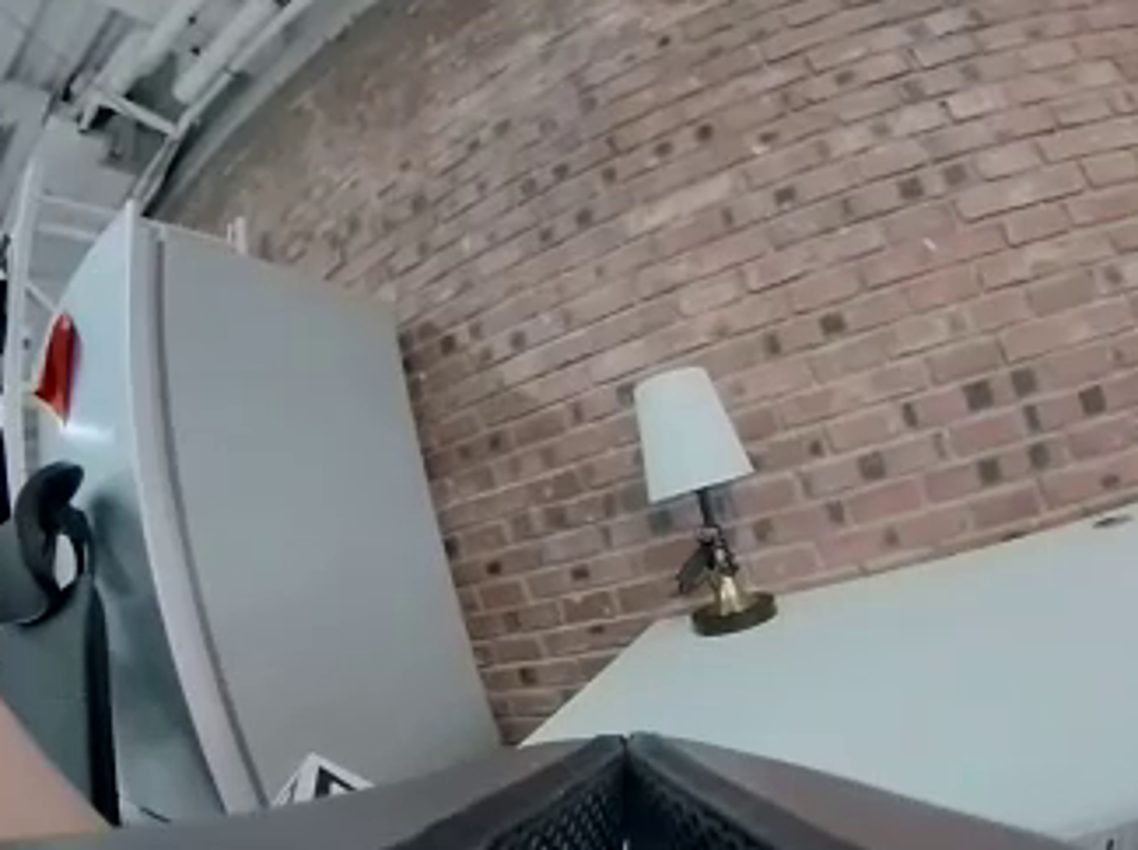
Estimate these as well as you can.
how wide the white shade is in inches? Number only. 5.3
